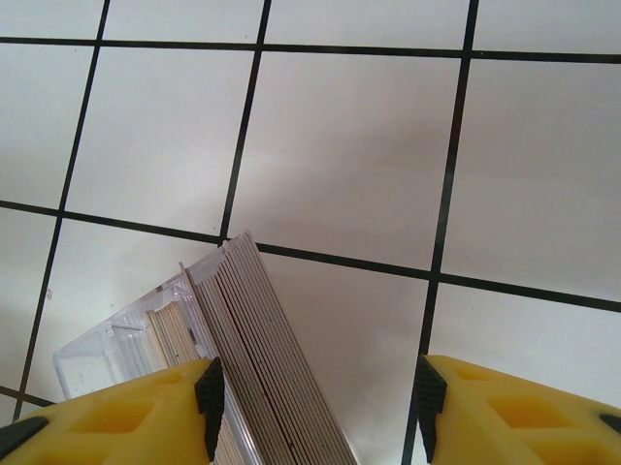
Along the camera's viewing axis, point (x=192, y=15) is 0.204 m out.
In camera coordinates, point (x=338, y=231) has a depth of 0.174 m.
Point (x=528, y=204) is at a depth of 0.157 m.
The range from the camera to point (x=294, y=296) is 0.176 m.
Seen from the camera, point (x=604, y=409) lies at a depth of 0.063 m.
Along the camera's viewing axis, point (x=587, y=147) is 0.154 m out.
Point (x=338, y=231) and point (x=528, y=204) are 0.080 m apart.
